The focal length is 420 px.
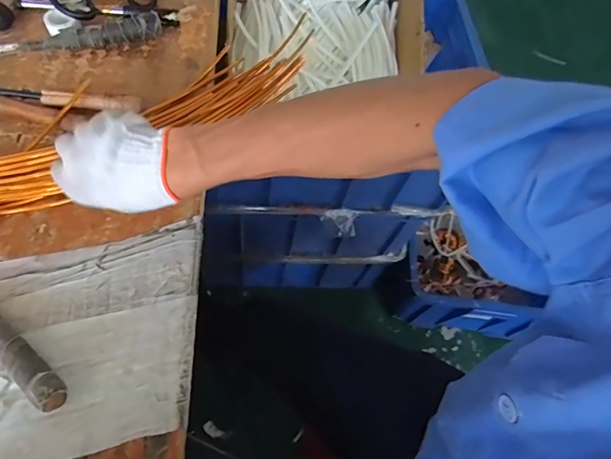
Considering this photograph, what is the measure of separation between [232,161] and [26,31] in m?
0.462

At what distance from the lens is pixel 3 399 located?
0.353 meters

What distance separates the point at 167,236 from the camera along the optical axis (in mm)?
451

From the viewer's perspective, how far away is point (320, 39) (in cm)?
79.4

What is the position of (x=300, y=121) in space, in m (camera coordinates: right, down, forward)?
(-0.006, -0.088, 0.337)

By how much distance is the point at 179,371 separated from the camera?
1.281ft

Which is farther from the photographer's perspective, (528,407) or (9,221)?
(9,221)

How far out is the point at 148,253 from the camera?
0.439 m

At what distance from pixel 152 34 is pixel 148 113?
0.137 m

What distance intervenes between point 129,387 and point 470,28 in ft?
2.891

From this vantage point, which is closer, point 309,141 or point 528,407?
point 528,407

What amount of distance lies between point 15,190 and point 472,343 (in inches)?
50.07

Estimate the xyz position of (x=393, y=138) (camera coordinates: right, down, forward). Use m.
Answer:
(0.064, -0.069, 0.321)

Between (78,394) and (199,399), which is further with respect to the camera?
(199,399)

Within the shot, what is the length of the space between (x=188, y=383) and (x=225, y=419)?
0.814 metres

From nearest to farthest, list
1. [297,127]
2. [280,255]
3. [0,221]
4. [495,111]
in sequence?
[495,111]
[297,127]
[0,221]
[280,255]

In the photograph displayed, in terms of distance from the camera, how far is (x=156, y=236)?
0.450 metres

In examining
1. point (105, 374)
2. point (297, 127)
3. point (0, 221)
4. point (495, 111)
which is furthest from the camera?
point (0, 221)

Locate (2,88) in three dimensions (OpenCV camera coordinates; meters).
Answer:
(-0.396, -0.184, 0.504)

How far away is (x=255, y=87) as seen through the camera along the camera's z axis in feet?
1.843

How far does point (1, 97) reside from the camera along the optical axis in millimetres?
487

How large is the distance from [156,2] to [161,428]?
599 mm

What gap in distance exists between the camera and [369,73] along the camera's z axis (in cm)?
79.2
